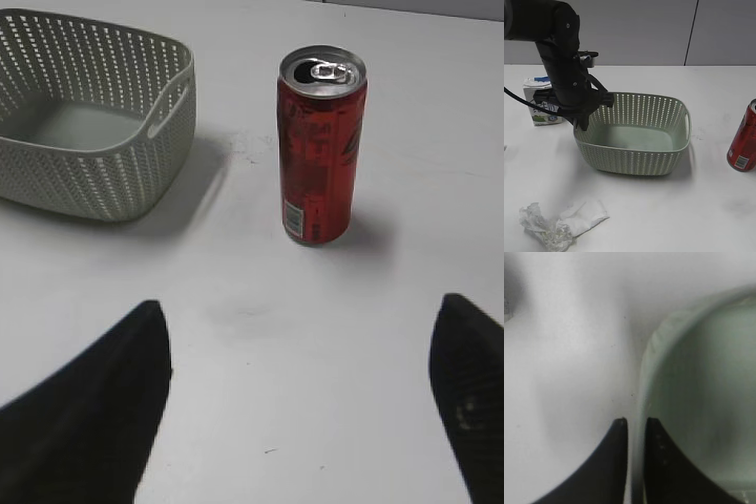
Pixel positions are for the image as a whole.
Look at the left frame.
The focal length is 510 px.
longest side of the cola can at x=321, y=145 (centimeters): 14
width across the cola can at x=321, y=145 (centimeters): 5
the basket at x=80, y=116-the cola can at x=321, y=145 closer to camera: cola can
